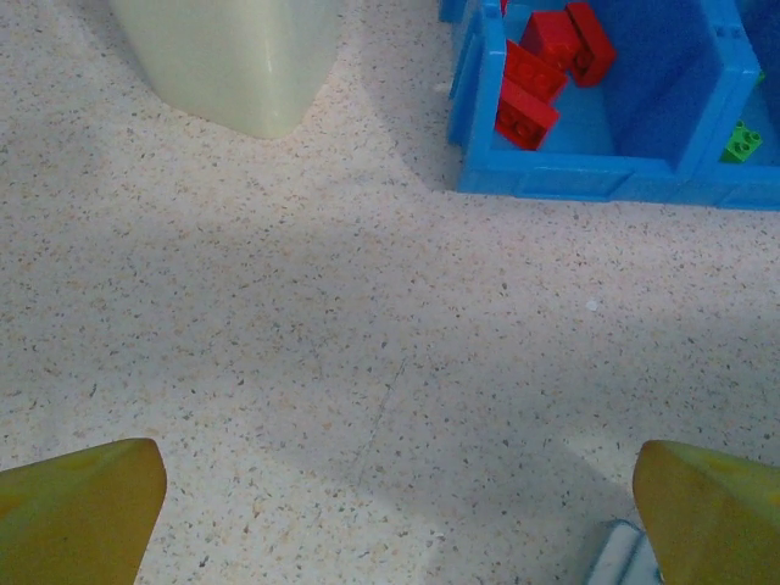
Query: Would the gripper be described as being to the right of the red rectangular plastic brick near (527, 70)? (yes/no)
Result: no
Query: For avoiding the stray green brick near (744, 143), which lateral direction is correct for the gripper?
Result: left
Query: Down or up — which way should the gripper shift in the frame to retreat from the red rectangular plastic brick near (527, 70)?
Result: down
